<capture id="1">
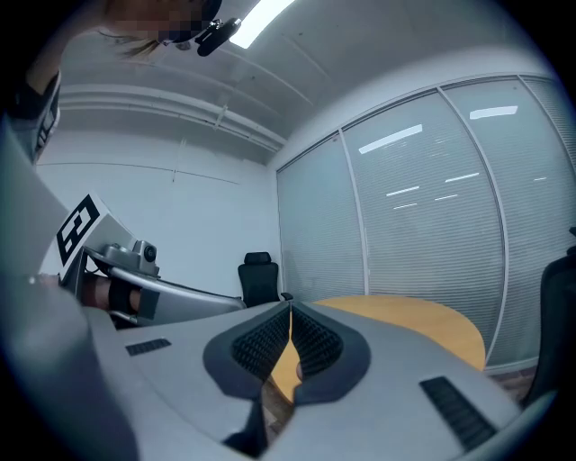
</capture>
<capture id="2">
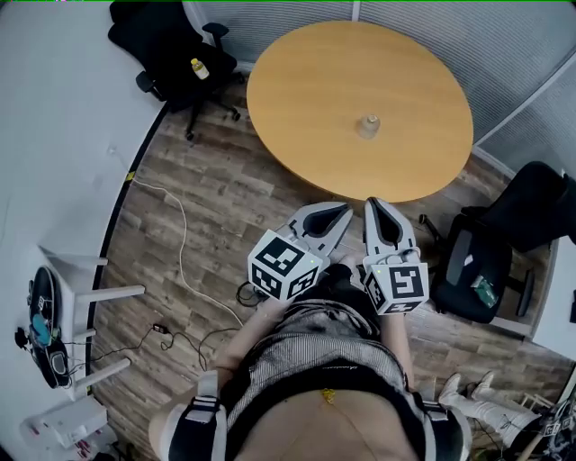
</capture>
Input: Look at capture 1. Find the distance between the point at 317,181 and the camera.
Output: 1.44 m
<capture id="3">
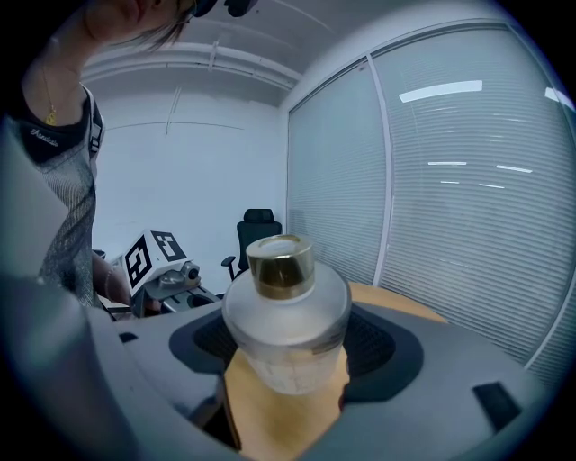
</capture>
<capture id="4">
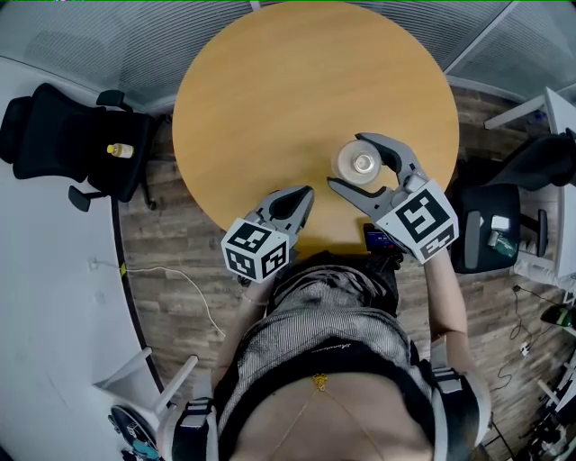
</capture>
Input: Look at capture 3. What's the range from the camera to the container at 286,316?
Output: 0.06 m
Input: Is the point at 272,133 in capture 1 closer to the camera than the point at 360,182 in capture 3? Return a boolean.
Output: False
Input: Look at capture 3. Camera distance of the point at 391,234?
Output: 0.66 m
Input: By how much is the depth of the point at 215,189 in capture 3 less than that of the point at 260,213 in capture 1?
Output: 0.64 m
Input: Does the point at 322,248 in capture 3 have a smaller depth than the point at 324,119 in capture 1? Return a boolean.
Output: True
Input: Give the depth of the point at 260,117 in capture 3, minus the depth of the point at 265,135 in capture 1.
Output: -0.28 m
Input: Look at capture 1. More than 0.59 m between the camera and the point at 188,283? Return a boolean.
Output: True
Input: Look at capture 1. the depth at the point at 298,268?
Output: 1.61 m
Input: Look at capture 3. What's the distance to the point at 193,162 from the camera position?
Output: 1.20 m
